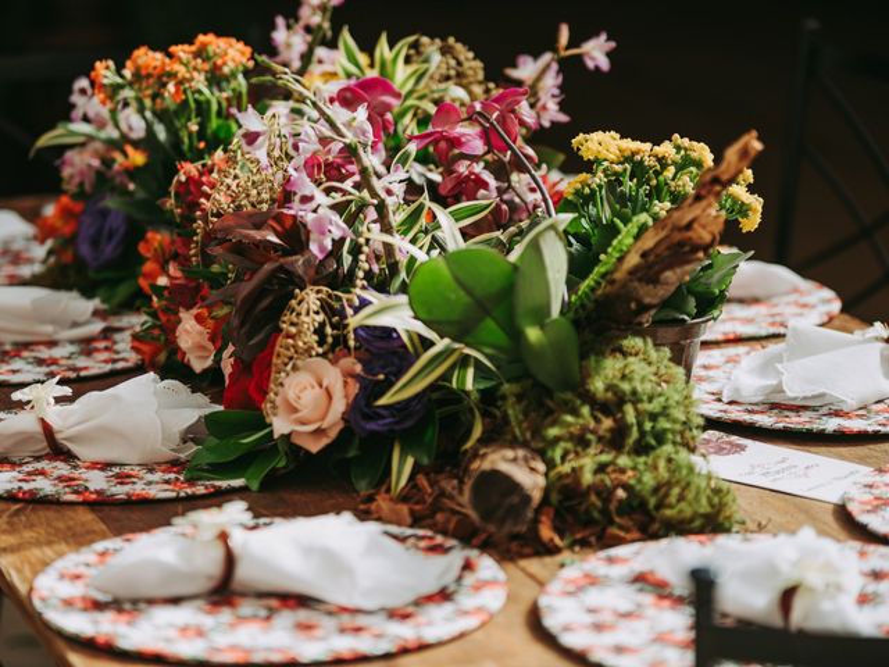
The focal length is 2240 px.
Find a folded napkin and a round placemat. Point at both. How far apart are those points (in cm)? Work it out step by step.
Folded napkin: pixel (279, 562), depth ~ 168.7 cm
Round placemat: pixel (264, 614), depth ~ 167.2 cm
Difference in the image plane ~ 3.9 cm
Depth difference = 168.7 - 167.2 = 1.5 cm
Distance = sqrt(difference in the image plane**2 + depth difference**2) = sqrt(3.9**2 + 1.5**2) = 4.2 cm
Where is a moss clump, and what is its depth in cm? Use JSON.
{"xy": [622, 446], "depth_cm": 182.4}
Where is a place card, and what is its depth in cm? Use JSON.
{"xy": [778, 467], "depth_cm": 199.0}
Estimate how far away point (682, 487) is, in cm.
181.1
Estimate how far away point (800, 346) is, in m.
2.28
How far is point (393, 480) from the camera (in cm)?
188.3
